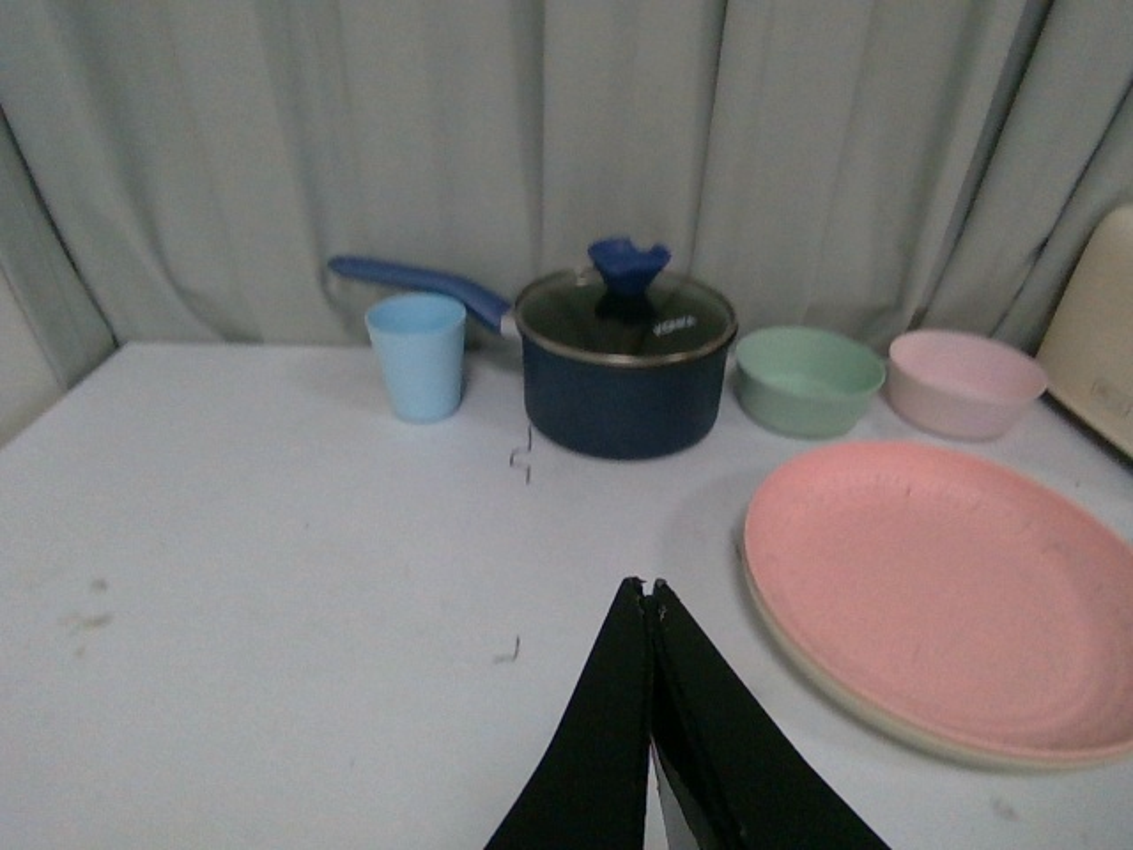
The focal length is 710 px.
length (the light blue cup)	103 mm
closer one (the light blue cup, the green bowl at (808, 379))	The light blue cup
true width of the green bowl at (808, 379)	113 mm
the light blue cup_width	65 mm
